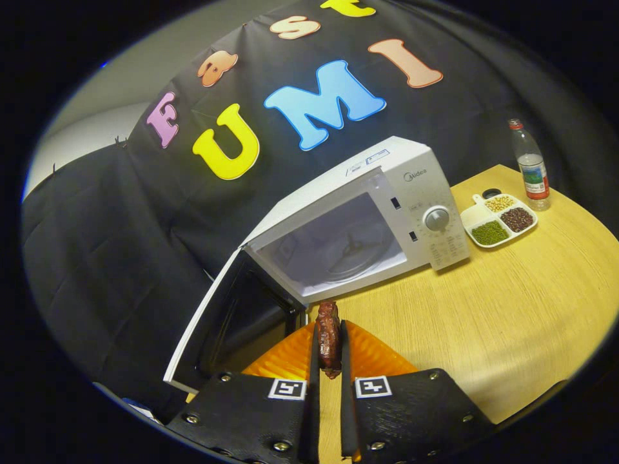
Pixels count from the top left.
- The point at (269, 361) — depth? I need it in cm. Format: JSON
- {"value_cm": 8.4}
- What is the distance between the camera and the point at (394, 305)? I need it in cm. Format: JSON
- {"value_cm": 32.1}
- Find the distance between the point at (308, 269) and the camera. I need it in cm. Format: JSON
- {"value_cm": 45.4}
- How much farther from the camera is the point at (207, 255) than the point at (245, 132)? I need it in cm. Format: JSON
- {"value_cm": 28.3}
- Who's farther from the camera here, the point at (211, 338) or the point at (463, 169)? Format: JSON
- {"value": "point at (463, 169)"}
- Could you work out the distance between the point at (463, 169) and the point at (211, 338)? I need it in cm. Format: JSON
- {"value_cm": 79.1}
